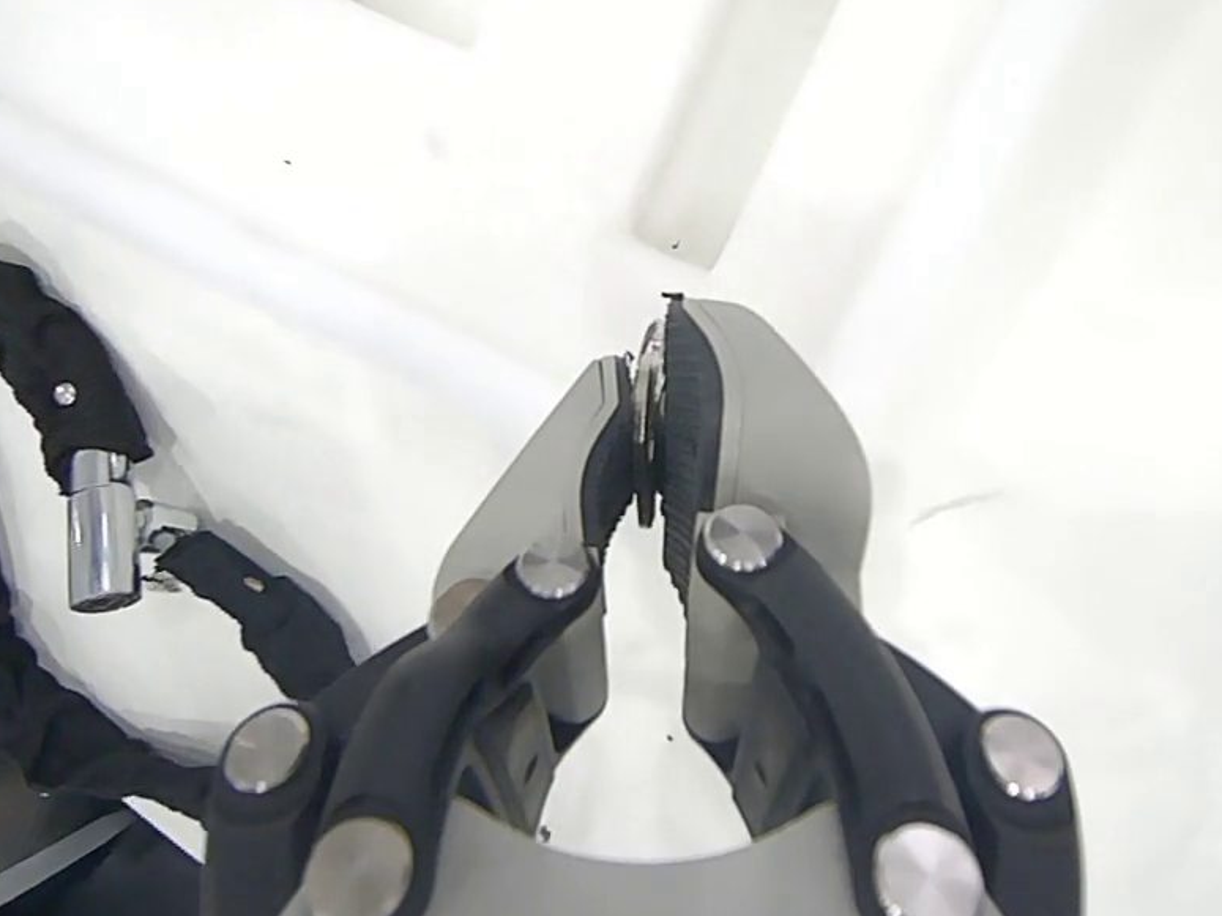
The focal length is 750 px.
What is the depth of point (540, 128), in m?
0.175
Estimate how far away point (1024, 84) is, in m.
0.166
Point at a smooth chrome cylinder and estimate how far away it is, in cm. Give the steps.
Pixel: (103, 495)
Endpoints: (101, 451), (104, 610)
Size in the image = √((104 − 101)² + (610 − 451)²) = 159 px
Physical size ≈ 4.8 cm
Depth = focal length × physical size ÷ size in the image = 750 × 4.8 ÷ 159 = 22.6 cm
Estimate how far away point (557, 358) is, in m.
0.186
